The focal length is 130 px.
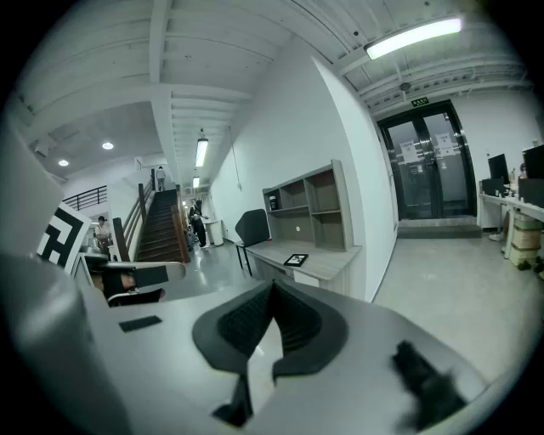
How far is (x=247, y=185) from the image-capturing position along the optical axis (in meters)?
1.995

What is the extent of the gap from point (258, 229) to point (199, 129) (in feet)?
7.720

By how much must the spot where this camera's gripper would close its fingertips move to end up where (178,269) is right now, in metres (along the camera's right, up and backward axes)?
(-0.125, -0.017, -0.030)

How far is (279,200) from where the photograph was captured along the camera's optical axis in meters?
1.396

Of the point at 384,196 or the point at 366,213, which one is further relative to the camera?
the point at 384,196

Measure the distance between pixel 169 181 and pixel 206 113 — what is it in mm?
3362

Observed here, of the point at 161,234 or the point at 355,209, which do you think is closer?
the point at 355,209

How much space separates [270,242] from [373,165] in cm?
130.0

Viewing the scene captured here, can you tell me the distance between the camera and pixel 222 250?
10.102 ft

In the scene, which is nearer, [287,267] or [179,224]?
[287,267]

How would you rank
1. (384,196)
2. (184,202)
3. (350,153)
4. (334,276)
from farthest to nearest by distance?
(184,202) > (384,196) > (350,153) > (334,276)

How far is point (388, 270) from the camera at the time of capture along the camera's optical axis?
1.191 meters

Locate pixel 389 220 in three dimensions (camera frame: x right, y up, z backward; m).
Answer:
(1.406, -0.040, -1.297)

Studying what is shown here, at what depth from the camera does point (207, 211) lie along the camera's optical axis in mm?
4400

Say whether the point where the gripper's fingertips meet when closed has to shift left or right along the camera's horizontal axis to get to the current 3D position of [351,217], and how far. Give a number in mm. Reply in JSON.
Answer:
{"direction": "right", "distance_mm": 500}

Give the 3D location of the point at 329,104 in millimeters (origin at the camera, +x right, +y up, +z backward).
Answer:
(366, 806, -690)

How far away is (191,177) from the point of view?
406.0cm

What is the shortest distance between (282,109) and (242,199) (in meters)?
1.593

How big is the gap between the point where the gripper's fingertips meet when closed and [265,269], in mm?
1327

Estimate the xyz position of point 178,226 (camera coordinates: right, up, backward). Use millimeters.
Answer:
(-2178, -202, -2391)

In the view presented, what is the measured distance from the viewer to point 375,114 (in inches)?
70.93

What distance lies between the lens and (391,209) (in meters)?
1.428

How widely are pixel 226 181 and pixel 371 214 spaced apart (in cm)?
293.2

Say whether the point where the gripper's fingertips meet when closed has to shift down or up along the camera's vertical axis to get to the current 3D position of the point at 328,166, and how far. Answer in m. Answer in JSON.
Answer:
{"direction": "up", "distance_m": 0.364}

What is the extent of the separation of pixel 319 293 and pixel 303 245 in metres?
1.000

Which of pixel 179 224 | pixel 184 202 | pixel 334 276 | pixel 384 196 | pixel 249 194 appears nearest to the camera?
pixel 334 276

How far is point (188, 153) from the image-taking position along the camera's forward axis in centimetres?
266.5
